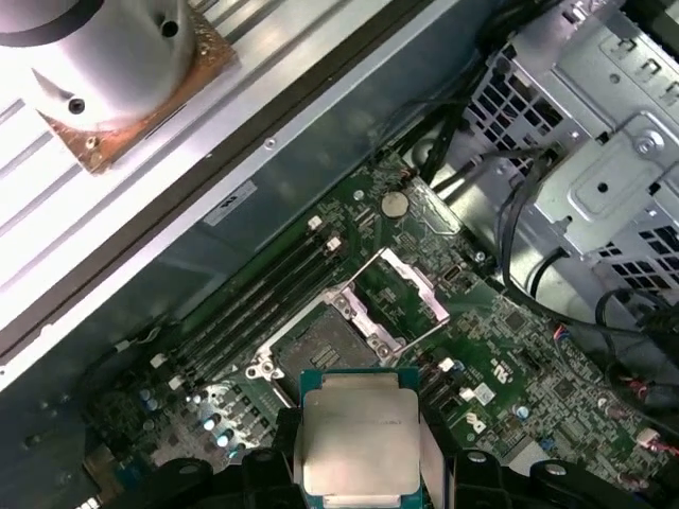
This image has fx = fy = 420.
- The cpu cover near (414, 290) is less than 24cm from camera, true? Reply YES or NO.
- NO
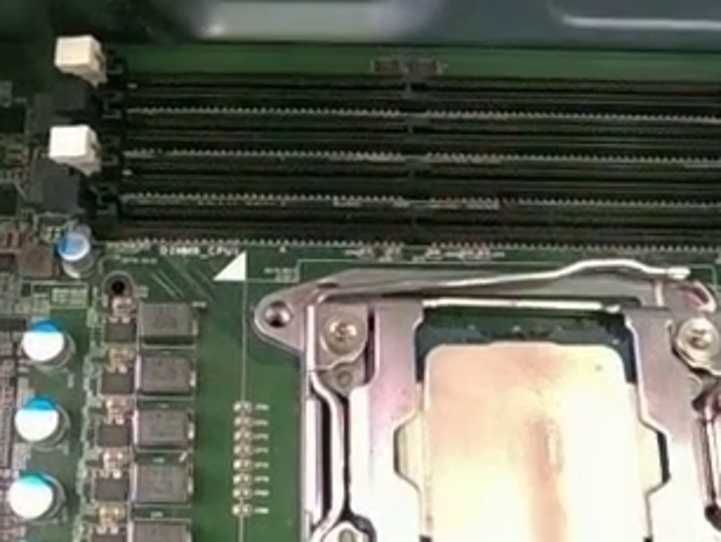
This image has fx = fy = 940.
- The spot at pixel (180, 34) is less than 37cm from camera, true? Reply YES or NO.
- YES
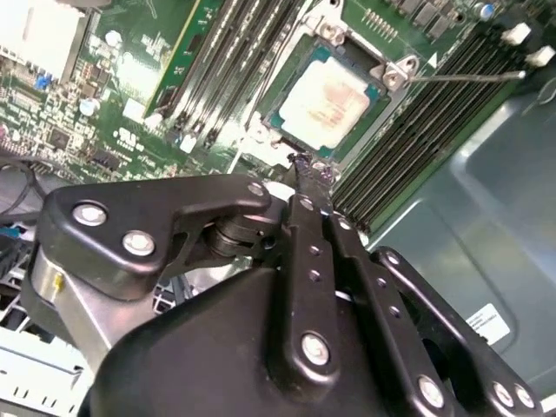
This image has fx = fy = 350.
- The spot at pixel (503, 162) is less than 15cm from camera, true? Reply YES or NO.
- NO
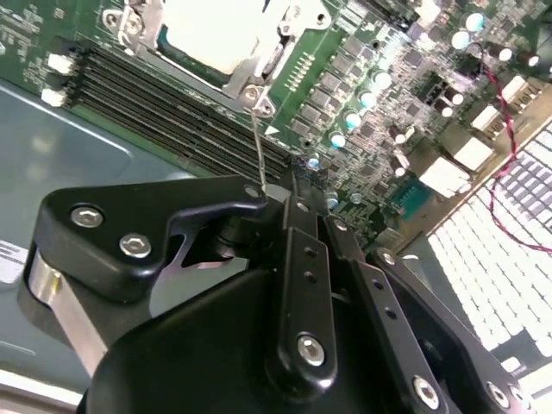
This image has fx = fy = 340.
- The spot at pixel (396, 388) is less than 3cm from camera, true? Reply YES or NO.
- NO
